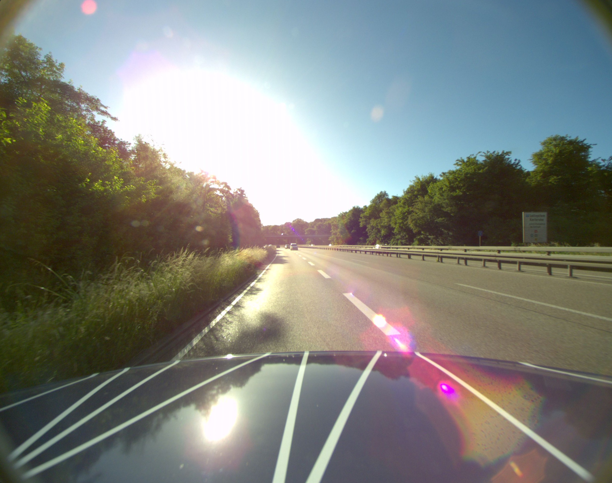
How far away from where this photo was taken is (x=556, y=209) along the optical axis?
26.4 metres

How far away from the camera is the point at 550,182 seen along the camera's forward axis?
1132 inches

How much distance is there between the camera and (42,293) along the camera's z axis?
17.2 feet

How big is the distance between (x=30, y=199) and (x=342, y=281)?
1010 cm

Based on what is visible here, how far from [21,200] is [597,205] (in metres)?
45.2

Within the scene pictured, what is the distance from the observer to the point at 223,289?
7.24m

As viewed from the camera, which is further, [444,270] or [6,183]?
[444,270]

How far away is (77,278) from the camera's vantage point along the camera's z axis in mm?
5863

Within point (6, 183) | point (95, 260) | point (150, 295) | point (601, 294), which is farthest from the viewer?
point (95, 260)

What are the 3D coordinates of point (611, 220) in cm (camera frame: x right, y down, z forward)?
(3279, -248, 2312)

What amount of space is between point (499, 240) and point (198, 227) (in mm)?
34561

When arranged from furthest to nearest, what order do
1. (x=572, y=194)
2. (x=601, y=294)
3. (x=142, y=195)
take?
(x=572, y=194), (x=142, y=195), (x=601, y=294)

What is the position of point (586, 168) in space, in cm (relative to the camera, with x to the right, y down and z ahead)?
(3737, -1009, 2876)

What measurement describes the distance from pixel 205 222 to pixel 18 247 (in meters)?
12.3

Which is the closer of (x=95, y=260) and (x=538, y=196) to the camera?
(x=95, y=260)

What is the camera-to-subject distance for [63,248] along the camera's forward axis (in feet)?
22.1

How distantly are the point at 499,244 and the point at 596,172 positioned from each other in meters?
12.9

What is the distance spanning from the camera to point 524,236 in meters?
22.0

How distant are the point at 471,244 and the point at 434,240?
5712mm

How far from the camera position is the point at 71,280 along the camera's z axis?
6.11 m

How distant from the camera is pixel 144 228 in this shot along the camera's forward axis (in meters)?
9.40

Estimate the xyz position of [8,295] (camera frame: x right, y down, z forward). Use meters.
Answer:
(-6.45, 1.12, 4.63)

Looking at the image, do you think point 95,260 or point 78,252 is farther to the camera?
point 95,260
